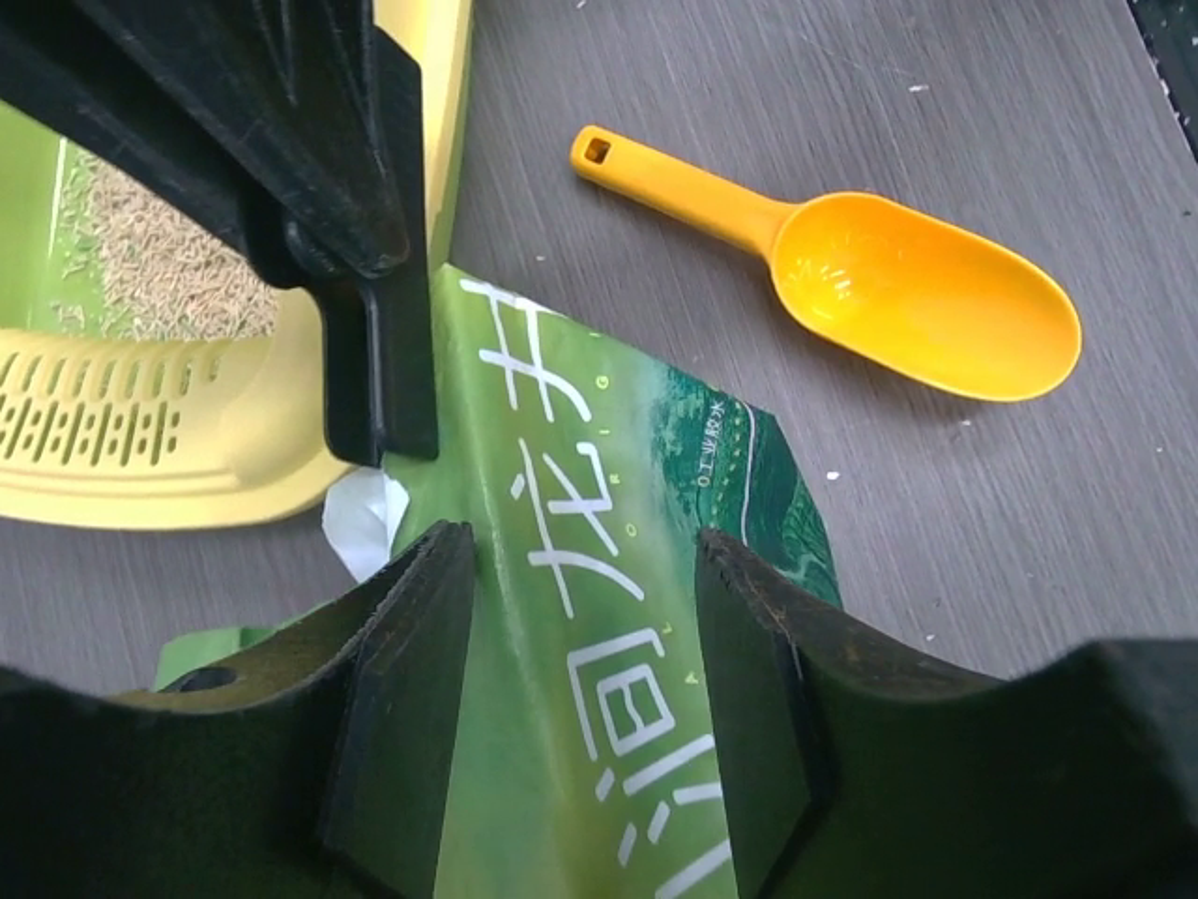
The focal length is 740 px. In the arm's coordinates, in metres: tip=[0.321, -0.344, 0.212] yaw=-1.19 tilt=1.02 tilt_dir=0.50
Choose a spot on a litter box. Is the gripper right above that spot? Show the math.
Litter box: pixel (135, 435)
Going straight down, the gripper lands at: (611, 545)
Error right in the image ≈ -0.194 m
Error up in the image ≈ 0.043 m
Image right, in the arm's axes = (cos(yaw), sin(yaw)) = (cos(-1.19), sin(-1.19)) = (0.372, -0.928)
Image up, in the arm's axes = (-sin(yaw), cos(yaw)) = (0.928, 0.372)
Move = error right × image right + error up × image up = -0.194 × (0.372, -0.928) + 0.043 × (0.928, 0.372) = (-0.032, 0.196) m
Target = tip + move = (0.321, -0.344) + (-0.032, 0.196) = (0.289, -0.148) m
Length of the move = √((-0.032)² + 0.196²) = 0.199 m
Lined up (within 0.02 m)? 0.199 ≥ 0.02, so no
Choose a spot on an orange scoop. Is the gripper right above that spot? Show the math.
Orange scoop: pixel (905, 289)
Going straight down, the gripper lands at: (611, 545)
Error right in the image ≈ 0.102 m
Error up in the image ≈ 0.106 m
Image right, in the arm's axes = (cos(yaw), sin(yaw)) = (cos(-1.19), sin(-1.19)) = (0.372, -0.928)
Image up, in the arm's axes = (-sin(yaw), cos(yaw)) = (0.928, 0.372)
Move = error right × image right + error up × image up = 0.102 × (0.372, -0.928) + 0.106 × (0.928, 0.372) = (0.136, -0.055) m
Target = tip + move = (0.321, -0.344) + (0.136, -0.055) = (0.457, -0.399) m
Length of the move = √(0.136² + (-0.055)²) = 0.147 m
Lined up (within 0.02 m)? 0.147 ≥ 0.02, so no
